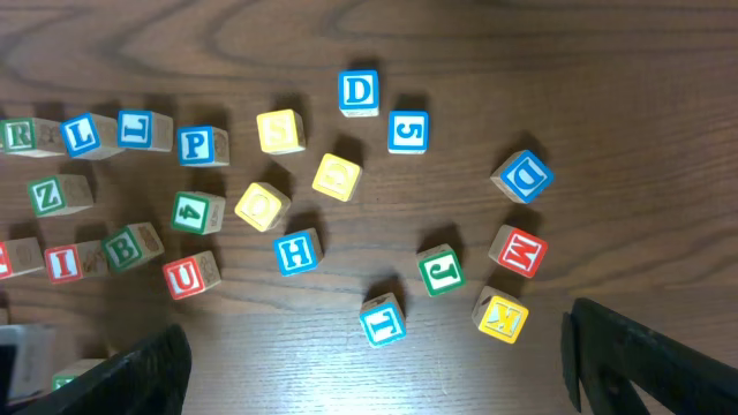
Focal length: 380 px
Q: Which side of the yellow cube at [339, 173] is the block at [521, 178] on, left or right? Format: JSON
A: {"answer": "right"}
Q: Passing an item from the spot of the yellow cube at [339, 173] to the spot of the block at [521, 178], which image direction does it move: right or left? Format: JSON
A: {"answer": "right"}
